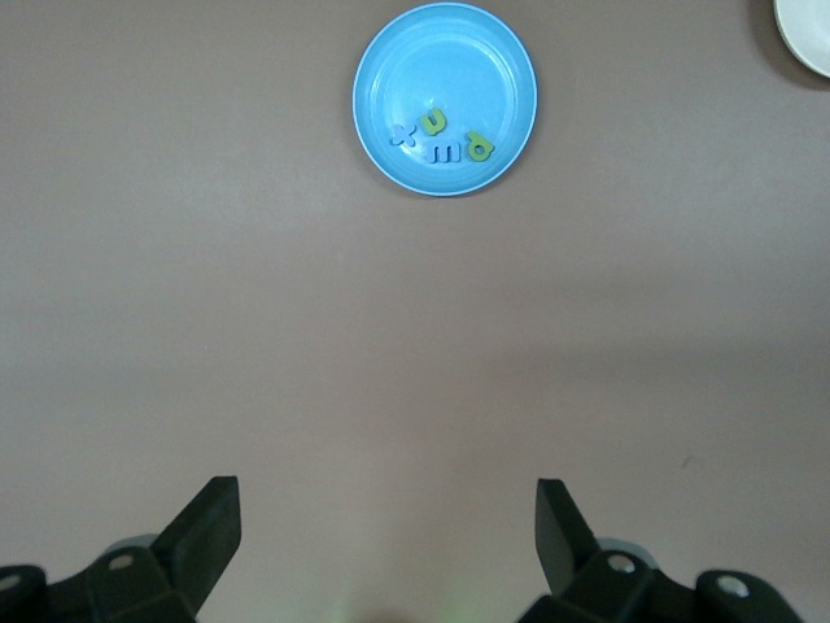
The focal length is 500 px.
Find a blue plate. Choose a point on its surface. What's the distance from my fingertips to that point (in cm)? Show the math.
Where the fingertips would meet: at (387, 507), depth ~ 16.4 cm
Blue plate: at (445, 81), depth ~ 55.6 cm
Forward = object depth - fingertip depth = 55.6 - 16.4 = 39.2 cm
Right of the fingertips ~ 4.0 cm
Down from the fingertips ~ -32.4 cm
Total distance = sqrt(forward**2 + right**2 + down**2) = sqrt(39.2**2 + 4.0**2 + (-32.4)**2) = 51.0 cm
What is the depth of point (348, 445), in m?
0.65
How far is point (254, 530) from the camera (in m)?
0.67
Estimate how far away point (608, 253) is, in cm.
58.7
